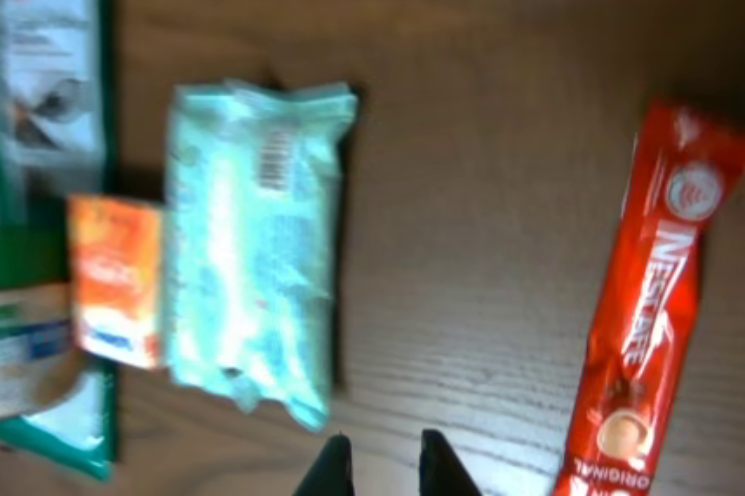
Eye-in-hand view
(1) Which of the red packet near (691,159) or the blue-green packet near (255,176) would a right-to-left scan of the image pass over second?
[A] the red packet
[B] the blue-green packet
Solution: [B]
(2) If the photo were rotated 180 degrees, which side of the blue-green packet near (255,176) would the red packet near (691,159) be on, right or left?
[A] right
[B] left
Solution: [B]
